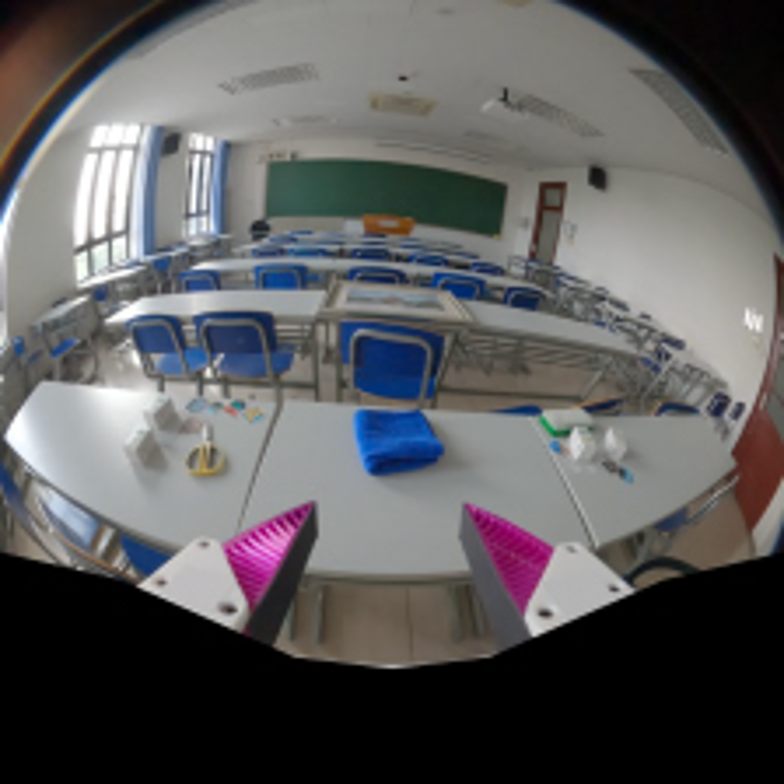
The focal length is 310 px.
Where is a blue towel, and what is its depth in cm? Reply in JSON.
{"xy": [390, 442], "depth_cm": 56.5}
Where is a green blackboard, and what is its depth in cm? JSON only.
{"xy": [299, 190], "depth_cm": 543.4}
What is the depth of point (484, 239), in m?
6.55
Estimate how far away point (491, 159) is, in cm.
536.9
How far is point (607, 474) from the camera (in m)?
0.57
